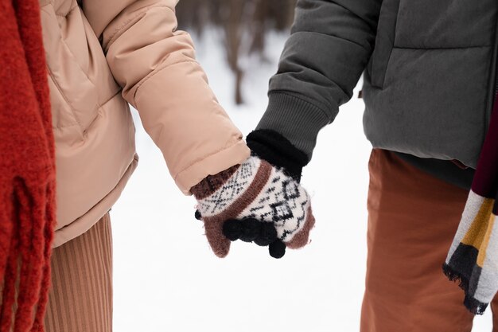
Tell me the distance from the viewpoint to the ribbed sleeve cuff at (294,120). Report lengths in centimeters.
121.2 centimeters
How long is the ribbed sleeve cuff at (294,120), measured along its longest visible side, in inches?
3.6 inches
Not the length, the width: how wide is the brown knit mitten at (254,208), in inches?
4.7 inches
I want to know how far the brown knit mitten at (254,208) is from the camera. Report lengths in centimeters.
111.3 centimeters
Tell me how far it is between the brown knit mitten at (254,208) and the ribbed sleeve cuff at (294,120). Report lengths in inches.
7.0 inches
